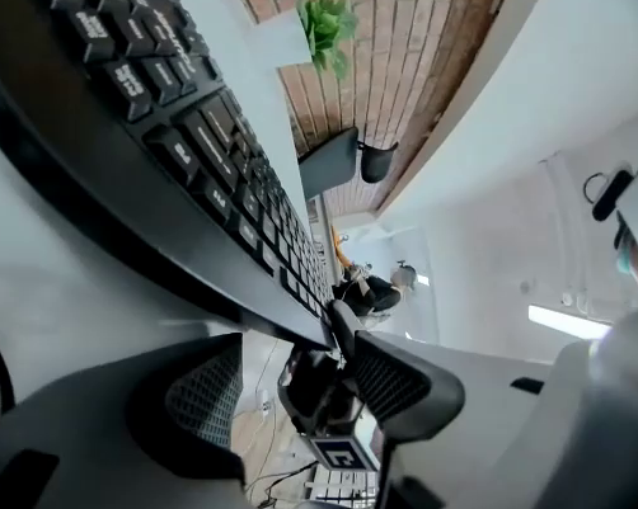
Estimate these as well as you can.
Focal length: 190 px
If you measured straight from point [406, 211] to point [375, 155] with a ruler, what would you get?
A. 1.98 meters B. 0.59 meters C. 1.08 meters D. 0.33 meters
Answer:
A.
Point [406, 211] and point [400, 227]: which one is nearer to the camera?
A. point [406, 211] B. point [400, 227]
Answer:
A.
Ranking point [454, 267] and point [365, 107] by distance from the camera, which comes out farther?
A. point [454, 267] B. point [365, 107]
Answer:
A.
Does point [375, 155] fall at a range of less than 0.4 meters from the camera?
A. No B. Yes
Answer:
A.
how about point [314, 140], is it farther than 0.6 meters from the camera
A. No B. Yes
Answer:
B.
